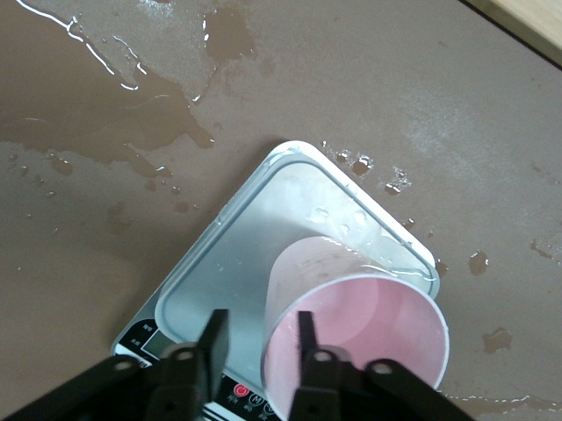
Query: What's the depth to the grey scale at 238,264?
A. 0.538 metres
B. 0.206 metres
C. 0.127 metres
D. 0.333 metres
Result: B
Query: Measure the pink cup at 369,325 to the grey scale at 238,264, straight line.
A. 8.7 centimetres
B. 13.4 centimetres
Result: A
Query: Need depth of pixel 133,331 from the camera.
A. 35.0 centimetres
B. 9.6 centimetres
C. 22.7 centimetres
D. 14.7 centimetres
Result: C
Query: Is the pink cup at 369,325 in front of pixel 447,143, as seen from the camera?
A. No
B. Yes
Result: B
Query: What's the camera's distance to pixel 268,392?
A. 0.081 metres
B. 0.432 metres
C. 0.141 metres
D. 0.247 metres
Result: C
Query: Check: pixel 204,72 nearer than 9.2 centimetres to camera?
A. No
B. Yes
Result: A
